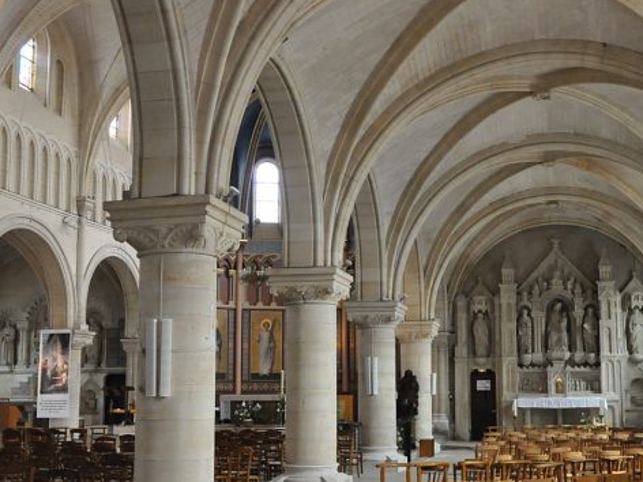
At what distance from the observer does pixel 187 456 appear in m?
10.8

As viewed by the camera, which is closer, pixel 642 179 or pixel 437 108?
pixel 437 108

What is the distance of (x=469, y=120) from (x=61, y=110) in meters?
11.1

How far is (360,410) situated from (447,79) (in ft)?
29.0

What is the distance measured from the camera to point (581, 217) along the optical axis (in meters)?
37.7

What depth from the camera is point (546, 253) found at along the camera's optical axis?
39494 mm

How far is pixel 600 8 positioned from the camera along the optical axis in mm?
17065

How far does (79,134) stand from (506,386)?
19.7 metres

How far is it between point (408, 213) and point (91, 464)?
1359 centimetres

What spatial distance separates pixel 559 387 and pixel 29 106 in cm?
2273

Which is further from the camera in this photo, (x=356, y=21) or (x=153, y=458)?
(x=356, y=21)

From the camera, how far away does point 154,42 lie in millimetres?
11115

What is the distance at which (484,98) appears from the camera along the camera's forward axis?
72.0ft

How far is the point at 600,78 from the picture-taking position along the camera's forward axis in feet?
64.4

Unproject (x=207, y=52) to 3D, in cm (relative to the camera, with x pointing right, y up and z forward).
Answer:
(-133, 221, 1159)

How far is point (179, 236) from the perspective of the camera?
437 inches

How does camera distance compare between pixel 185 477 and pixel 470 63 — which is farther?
pixel 470 63

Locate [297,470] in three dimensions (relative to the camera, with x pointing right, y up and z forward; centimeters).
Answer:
(-39, -381, 1616)

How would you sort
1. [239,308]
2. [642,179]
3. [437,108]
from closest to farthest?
[437,108] < [642,179] < [239,308]

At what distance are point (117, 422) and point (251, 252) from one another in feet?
25.6

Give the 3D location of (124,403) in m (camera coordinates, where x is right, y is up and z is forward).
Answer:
(-6.49, -5.38, 32.58)

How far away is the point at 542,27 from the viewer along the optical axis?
18219 millimetres

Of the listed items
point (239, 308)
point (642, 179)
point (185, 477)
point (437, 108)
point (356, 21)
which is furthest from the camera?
point (239, 308)
